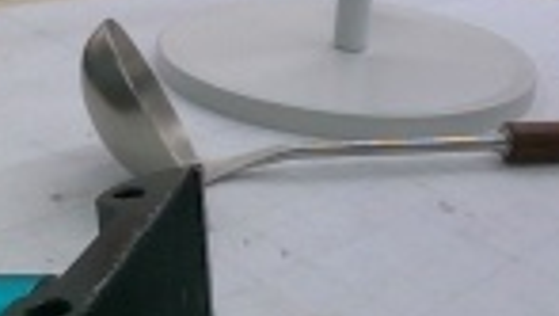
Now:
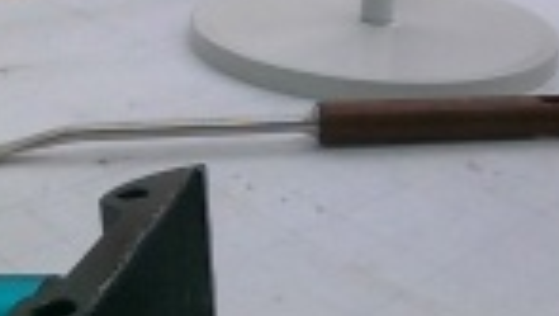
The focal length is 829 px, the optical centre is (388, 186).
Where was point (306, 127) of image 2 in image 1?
[272, 163]
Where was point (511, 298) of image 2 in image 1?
out of view
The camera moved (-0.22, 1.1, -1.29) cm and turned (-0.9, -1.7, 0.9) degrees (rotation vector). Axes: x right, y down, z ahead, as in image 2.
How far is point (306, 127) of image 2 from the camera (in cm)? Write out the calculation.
Match in image 1: (272, 163)
Lens distortion: small
Without the rotation = (272, 163) rotated by (0.9, 1.7, -0.9) degrees = (296, 152)
Shift in y = 152 - 127 = 25 px
Pixels from centre = 152 - 186 = -34 px
Depth = (focal length × move down - pixels from centre × move ahead) / shift = (829 × 1.1 - (-34) × (-1.29)) / 25 = (911.9 - 43.86) / 25 = 868.04 / 25 = 34.7 cm
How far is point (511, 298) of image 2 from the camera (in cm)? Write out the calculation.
Match in image 1: out of view, so can't triangulate
Estimated depth ≈ 25.9 cm
